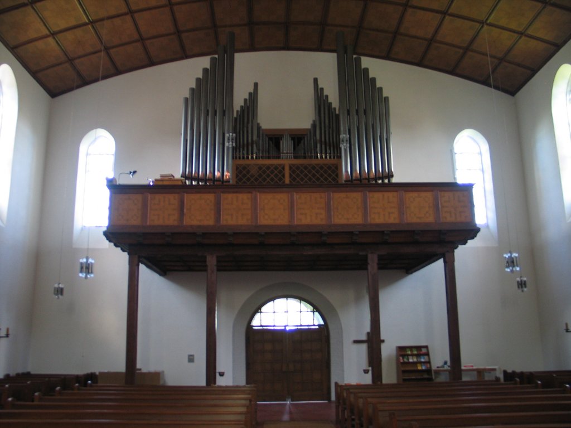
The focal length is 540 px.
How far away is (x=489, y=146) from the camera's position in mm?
16266

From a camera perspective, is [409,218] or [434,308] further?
[434,308]

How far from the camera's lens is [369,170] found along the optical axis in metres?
13.6

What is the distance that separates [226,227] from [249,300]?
4.15 meters

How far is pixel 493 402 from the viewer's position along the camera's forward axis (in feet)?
23.2

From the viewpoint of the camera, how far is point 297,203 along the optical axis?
12219mm

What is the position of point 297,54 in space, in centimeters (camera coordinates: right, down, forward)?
(37, -495, 1677)

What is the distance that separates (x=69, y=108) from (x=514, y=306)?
46.6ft

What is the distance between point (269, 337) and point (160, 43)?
9071mm

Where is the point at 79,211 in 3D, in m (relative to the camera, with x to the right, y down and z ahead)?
(-5.99, -0.07, 15.67)

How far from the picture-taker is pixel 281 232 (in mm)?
12062

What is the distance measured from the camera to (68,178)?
15664mm

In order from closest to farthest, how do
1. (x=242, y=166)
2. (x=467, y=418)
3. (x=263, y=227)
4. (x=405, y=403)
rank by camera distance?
(x=467, y=418) < (x=405, y=403) < (x=263, y=227) < (x=242, y=166)

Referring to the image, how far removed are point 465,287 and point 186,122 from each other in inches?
356

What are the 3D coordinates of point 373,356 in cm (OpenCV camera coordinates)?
(194, 313, 1180)

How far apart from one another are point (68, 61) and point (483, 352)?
46.1 ft

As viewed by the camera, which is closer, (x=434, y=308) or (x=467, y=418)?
(x=467, y=418)

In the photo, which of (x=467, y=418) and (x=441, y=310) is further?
(x=441, y=310)

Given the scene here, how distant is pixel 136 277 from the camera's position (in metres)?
12.3

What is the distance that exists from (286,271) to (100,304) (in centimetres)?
530

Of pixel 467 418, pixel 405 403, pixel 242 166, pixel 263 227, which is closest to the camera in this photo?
pixel 467 418

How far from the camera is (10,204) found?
1371cm

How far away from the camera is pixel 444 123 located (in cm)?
1634
